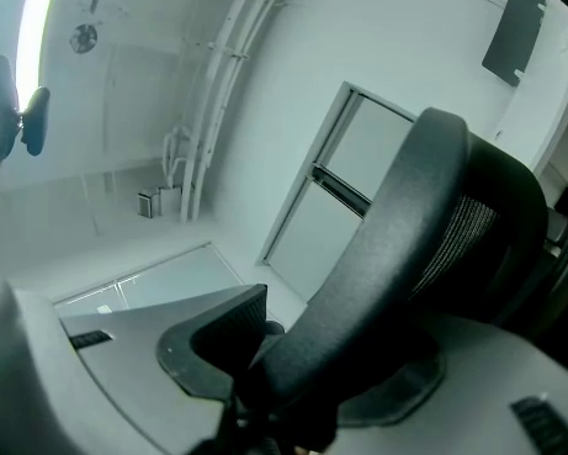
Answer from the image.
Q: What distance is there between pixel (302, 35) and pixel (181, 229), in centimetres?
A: They're about 248.4 centimetres apart.
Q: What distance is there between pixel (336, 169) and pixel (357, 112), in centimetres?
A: They're about 49.3 centimetres apart.
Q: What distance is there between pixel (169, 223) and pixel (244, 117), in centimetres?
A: They're about 162.8 centimetres apart.
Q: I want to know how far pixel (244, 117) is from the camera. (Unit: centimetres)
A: Estimated at 169.4 centimetres.
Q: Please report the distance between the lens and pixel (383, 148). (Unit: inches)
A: Pixel (383, 148) sits about 45.8 inches away.
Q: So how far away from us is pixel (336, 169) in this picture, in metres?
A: Maybe 1.458 metres.
